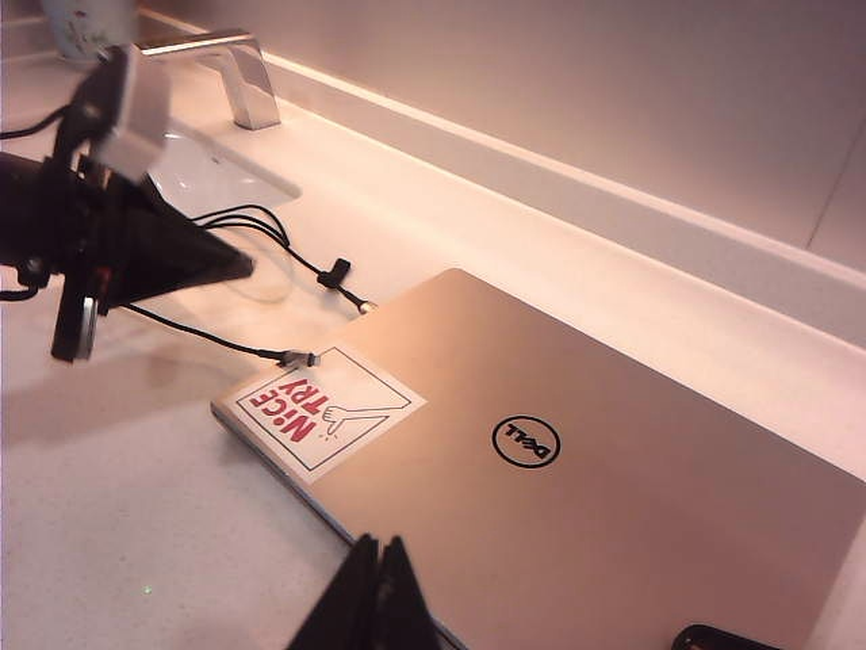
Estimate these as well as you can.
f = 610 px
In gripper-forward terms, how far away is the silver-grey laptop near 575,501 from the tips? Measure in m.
About 0.171 m.
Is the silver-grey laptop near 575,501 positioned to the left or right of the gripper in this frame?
Right.
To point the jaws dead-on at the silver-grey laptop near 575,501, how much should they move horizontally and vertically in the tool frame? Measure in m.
Right: 0.078 m, then down: 0.173 m.
